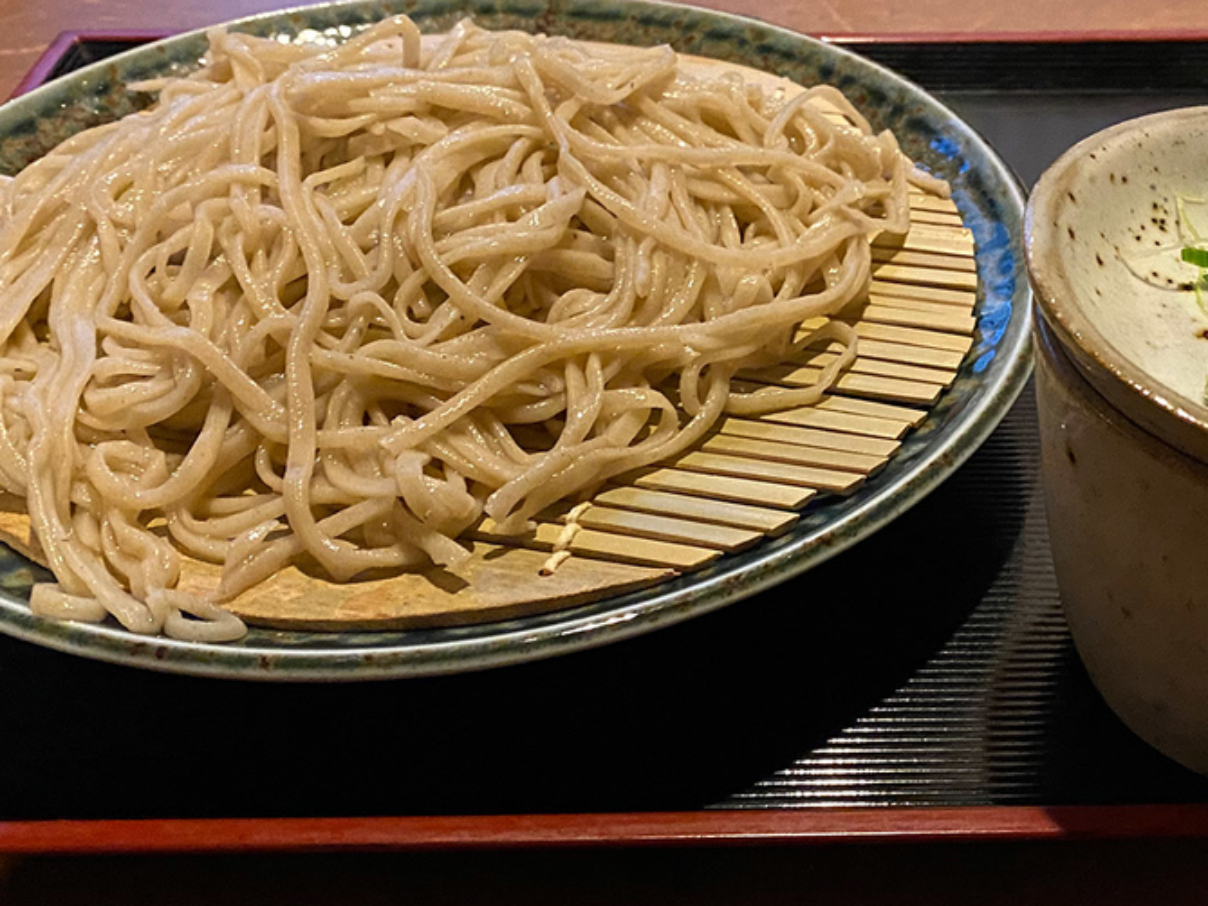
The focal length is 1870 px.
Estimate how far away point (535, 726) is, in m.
0.296
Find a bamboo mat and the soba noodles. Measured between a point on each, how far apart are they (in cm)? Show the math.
Bamboo mat: pixel (665, 495), depth ~ 32.0 cm
Soba noodles: pixel (374, 305), depth ~ 34.4 cm
Gap across the image ~ 6.4 cm
Depth gap = 34.4 - 32.0 = 2.4 cm
Straight-line distance = sqrt(gap across the image**2 + depth gap**2) = sqrt(6.4**2 + 2.4**2) = 6.8 cm
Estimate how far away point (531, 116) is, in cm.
37.7
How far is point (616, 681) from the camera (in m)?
0.304
